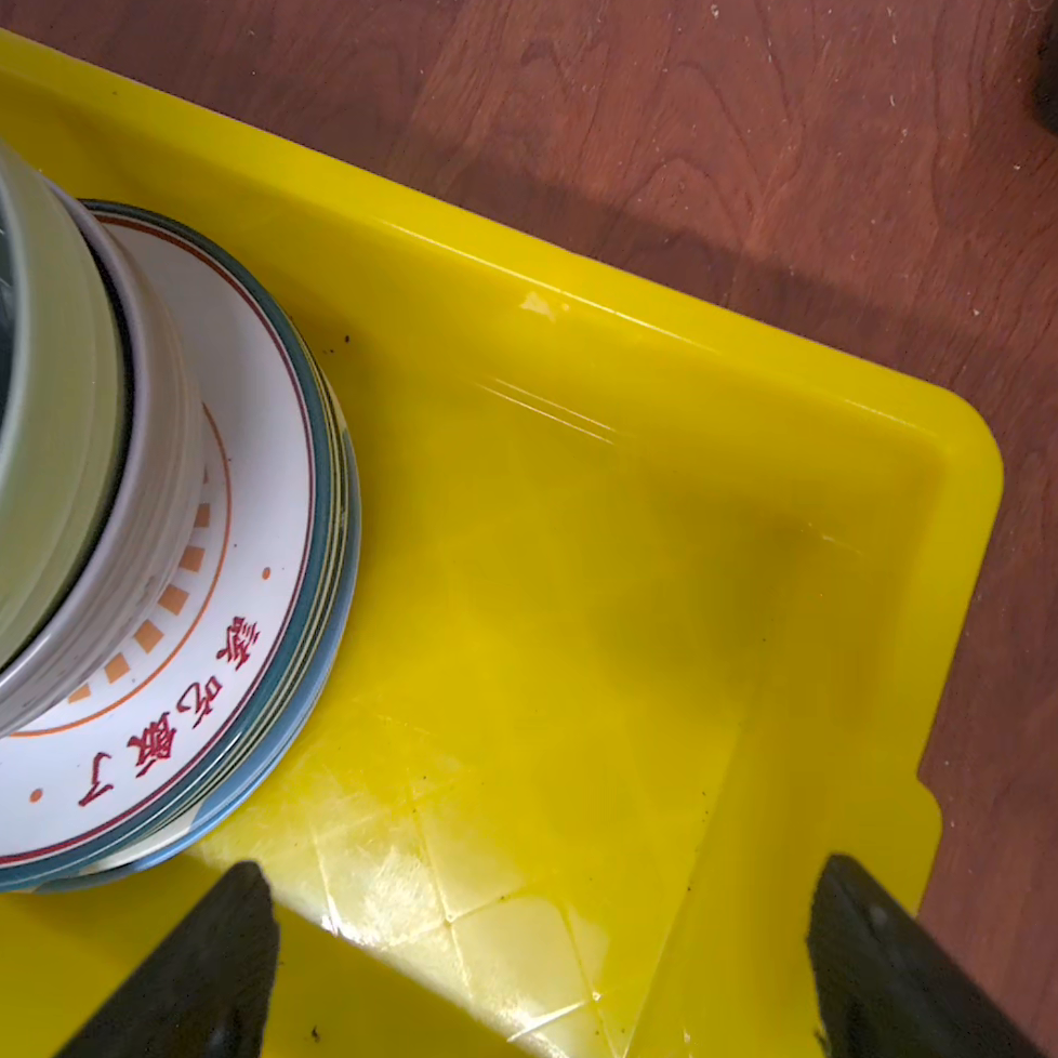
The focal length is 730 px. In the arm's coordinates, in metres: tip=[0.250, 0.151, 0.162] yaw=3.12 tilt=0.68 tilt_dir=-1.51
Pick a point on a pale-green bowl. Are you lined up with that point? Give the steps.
Pale-green bowl: at (38, 481)
Spot straight below the gripper: (562, 750)
Gap right in the image ≈ -0.098 m
Gap up in the image ≈ 0.061 m
Image right, in the arm's axes = (cos(yaw), sin(yaw)) = (cos(3.12), sin(3.12)) = (-1.000, 0.022)
Image up, in the arm's axes = (-sin(yaw), cos(yaw)) = (-0.022, -1.000)
Move = gap right * image right + gap up * image up = -0.098 * (-1.000, 0.022) + 0.061 * (-0.022, -1.000) = (0.097, -0.063) m
Target = tip + move = (0.250, 0.151) + (0.097, -0.063) = (0.347, 0.088) m
Length of the move = sqrt(0.097^2 + (-0.063)^2) = 0.116 m
Lined up (within 0.02 m)? 0.116 >= 0.02, so no
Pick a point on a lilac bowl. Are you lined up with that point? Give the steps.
Lilac bowl: at (157, 525)
Spot straight below the gripper: (562, 750)
Gap right in the image ≈ -0.097 m
Gap up in the image ≈ 0.060 m
Image right, in the arm's axes = (cos(yaw), sin(yaw)) = (cos(3.12), sin(3.12)) = (-1.000, 0.022)
Image up, in the arm's axes = (-sin(yaw), cos(yaw)) = (-0.022, -1.000)
Move = gap right * image right + gap up * image up = -0.097 * (-1.000, 0.022) + 0.060 * (-0.022, -1.000) = (0.096, -0.062) m
Target = tip + move = (0.250, 0.151) + (0.096, -0.062) = (0.346, 0.089) m
Length of the move = sqrt(0.096^2 + (-0.062)^2) = 0.114 m
Lined up (within 0.02 m)? 0.114 >= 0.02, so no
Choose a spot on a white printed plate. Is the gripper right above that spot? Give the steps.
White printed plate: at (216, 709)
Spot straight below the gripper: (562, 750)
Gap right in the image ≈ -0.099 m
Gap up in the image ≈ 0.016 m
Image right, in the arm's axes = (cos(yaw), sin(yaw)) = (cos(3.12), sin(3.12)) = (-1.000, 0.022)
Image up, in the arm's axes = (-sin(yaw), cos(yaw)) = (-0.022, -1.000)
Move = gap right * image right + gap up * image up = -0.099 * (-1.000, 0.022) + 0.016 * (-0.022, -1.000) = (0.099, -0.018) m
Target = tip + move = (0.250, 0.151) + (0.099, -0.018) = (0.349, 0.133) m
Length of the move = sqrt(0.099^2 + (-0.018)^2) = 0.101 m
Lined up (within 0.02 m)? 0.101 >= 0.02, so no
